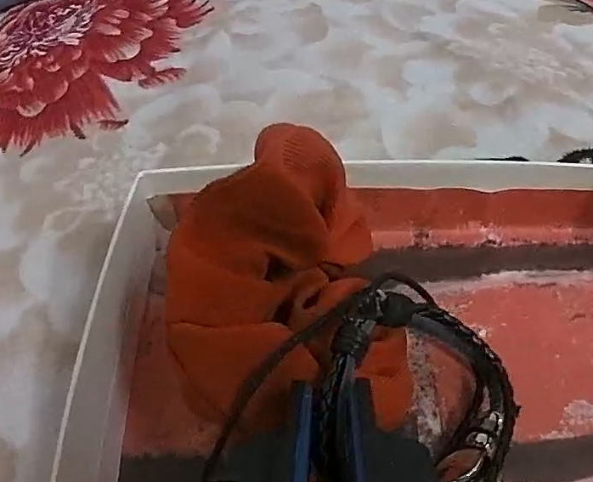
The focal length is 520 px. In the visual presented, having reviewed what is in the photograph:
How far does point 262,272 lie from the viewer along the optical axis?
137 millimetres

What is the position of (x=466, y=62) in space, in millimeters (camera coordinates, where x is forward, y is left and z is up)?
(297, -103, 110)

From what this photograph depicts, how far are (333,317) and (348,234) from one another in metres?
0.036

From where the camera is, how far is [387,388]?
0.456 feet

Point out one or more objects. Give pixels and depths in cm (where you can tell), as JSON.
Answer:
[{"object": "braided bracelet", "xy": [465, 399]}, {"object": "shallow white-walled tray", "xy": [90, 356], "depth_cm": 14.0}, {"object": "flowered bed", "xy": [329, 67], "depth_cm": 29.6}, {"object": "orange pouch", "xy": [268, 246], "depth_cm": 13.7}]

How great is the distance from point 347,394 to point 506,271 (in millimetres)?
108

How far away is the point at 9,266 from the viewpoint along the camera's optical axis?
20.5 centimetres

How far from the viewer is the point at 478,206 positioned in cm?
19.6

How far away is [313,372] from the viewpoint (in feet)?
0.387

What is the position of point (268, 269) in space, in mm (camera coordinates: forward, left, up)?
(138, 8, -7)

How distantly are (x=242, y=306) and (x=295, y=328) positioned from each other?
14 mm

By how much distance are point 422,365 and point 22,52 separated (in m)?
0.368

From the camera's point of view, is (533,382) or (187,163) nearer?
(533,382)

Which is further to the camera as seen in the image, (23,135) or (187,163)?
(23,135)

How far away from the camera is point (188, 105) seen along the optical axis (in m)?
0.282

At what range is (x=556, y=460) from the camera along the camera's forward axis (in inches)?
5.44

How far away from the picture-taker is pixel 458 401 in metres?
0.156

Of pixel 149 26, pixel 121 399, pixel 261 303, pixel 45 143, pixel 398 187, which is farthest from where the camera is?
pixel 149 26
